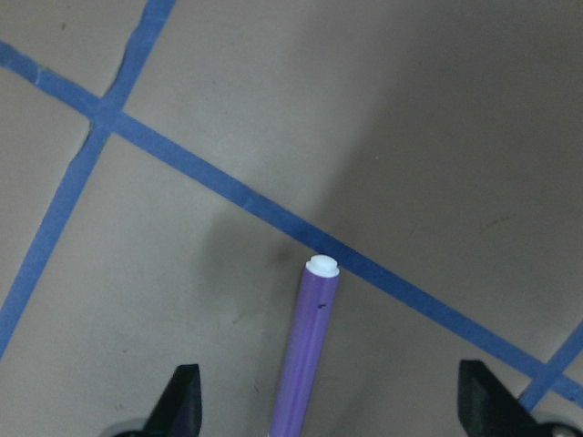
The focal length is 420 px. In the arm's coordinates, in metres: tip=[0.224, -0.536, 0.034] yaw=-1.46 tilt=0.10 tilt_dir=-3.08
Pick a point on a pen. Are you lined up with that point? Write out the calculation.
Pen: pixel (305, 354)
Where the gripper would land: (322, 332)
Error right in the picture ~ -0.008 m
Error up in the picture ~ -0.011 m
Picture right, in the arm's axes = (cos(yaw), sin(yaw)) = (cos(-1.46), sin(-1.46)) = (0.111, -0.994)
Picture up, in the arm's axes = (-sin(yaw), cos(yaw)) = (0.994, 0.111)
Move = error right * picture right + error up * picture up = -0.008 * (0.111, -0.994) + (-0.011) * (0.994, 0.111) = (-0.012, 0.007) m
Target = tip + move = (0.224, -0.536) + (-0.012, 0.007) = (0.212, -0.529) m
Length of the move = sqrt((-0.012)**2 + 0.007**2) = 0.014 m
Lined up (within 0.02 m)? 0.014 < 0.02, so yes
